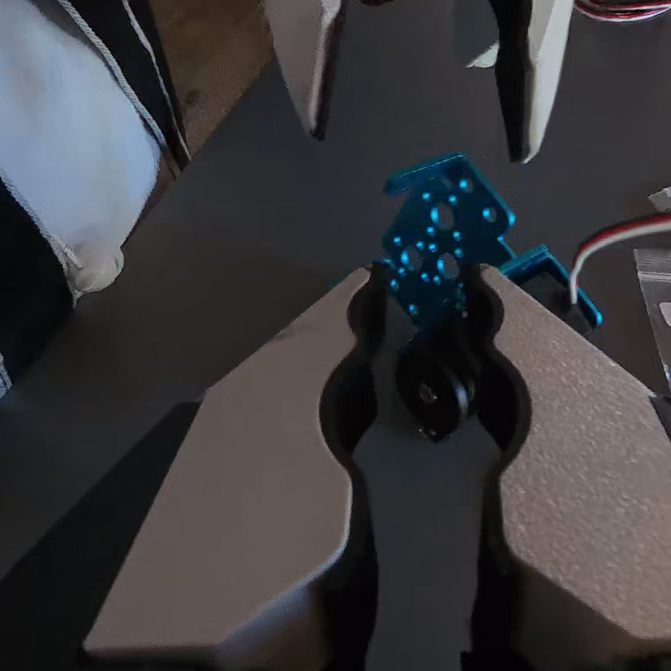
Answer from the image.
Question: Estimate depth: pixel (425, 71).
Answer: Around 11.0 in.

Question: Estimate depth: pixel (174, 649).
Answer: Around 2.6 in.

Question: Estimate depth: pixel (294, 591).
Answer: Around 2.8 in.

